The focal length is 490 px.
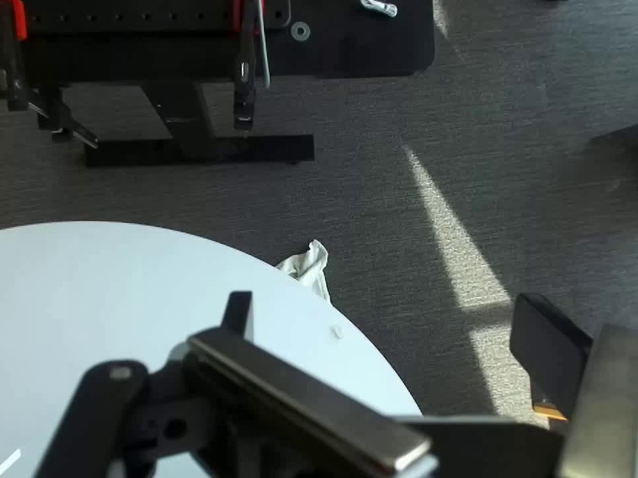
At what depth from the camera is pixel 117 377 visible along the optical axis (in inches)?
3.79

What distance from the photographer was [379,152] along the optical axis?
4.635 ft

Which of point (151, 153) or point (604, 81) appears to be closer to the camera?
point (151, 153)

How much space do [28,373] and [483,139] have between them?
50.79 inches

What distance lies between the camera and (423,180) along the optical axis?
1424 millimetres

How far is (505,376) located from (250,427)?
1496 mm

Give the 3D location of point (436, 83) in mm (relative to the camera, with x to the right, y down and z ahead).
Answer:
(340, -454, 1444)

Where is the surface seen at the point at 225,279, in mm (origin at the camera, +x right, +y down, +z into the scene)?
(-122, 53, 627)

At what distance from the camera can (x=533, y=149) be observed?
1.474m

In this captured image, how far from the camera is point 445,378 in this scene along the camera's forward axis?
1411 mm

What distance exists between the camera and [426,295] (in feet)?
4.629

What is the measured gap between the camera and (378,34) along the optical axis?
0.720 meters

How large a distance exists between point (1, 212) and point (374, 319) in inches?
42.18

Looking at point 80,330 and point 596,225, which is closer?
point 80,330

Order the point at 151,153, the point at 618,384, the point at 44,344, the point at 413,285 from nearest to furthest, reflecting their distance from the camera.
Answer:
1. the point at 618,384
2. the point at 44,344
3. the point at 151,153
4. the point at 413,285

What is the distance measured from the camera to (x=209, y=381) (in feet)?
0.334

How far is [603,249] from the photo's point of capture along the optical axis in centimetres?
149.4

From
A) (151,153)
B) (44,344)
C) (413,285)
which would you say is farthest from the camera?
(413,285)

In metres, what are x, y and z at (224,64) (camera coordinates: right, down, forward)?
(-0.134, -0.245, 0.681)

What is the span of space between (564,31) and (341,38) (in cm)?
111.2

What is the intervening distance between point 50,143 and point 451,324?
1235 mm

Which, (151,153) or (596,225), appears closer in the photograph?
(151,153)

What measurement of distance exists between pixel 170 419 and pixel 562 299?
5.122 feet
